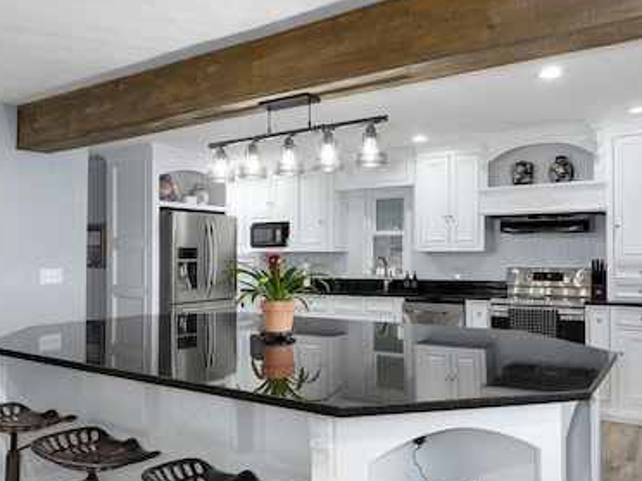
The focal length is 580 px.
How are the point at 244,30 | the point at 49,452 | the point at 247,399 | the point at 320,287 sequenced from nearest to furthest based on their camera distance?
the point at 247,399 < the point at 49,452 < the point at 244,30 < the point at 320,287

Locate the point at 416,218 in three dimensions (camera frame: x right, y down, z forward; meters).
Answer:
(0.94, -0.22, 5.60)

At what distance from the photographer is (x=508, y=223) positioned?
5184 mm

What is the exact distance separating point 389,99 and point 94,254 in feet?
12.4

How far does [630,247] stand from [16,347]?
4.17 metres

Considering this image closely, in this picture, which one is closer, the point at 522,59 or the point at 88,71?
the point at 522,59

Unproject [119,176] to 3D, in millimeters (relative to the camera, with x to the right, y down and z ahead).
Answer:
(-2031, -649, 5994)

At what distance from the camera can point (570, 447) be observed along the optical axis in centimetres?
205

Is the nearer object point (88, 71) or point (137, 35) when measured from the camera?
point (137, 35)

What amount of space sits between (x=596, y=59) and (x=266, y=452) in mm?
2652

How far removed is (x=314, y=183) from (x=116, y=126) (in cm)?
298

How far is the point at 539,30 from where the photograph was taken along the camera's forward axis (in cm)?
204

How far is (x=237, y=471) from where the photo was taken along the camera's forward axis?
222 cm

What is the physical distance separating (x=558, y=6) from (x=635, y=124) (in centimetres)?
284

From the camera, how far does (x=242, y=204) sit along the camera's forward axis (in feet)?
22.7

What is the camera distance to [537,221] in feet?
16.4

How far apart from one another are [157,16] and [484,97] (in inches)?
88.4

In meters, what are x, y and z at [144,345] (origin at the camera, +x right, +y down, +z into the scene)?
(-0.76, 0.45, 2.54)

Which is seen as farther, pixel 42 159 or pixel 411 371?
pixel 42 159

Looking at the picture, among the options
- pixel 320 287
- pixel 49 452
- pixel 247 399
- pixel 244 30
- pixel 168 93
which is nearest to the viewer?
pixel 247 399

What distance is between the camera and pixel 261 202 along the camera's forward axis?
6754mm

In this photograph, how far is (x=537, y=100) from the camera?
4.00 metres

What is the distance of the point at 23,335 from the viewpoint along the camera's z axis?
2941 mm
